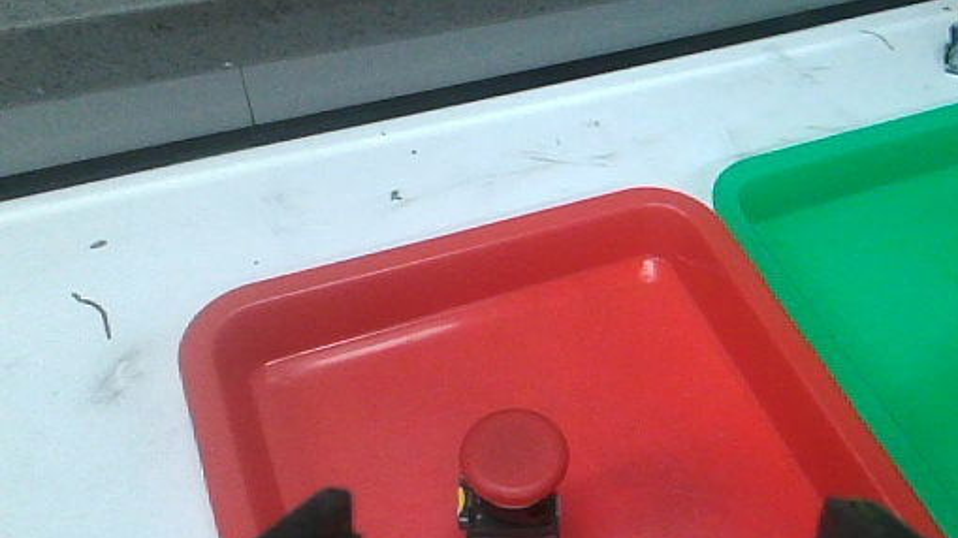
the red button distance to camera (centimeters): 32.4
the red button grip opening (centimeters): 3.7
